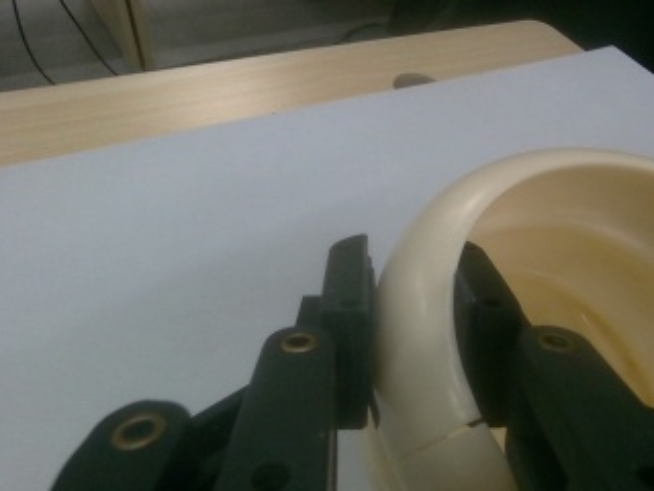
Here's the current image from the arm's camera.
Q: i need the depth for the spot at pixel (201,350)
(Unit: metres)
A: Roughly 0.211 metres
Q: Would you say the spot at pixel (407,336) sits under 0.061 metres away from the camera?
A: No
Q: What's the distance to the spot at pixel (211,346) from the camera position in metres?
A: Roughly 0.213 metres
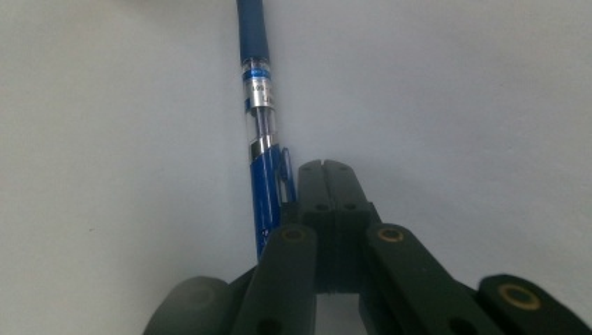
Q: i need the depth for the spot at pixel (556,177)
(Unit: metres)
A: Roughly 0.106 metres
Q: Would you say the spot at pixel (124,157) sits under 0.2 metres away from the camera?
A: Yes
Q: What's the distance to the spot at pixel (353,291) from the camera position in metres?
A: Roughly 0.077 metres
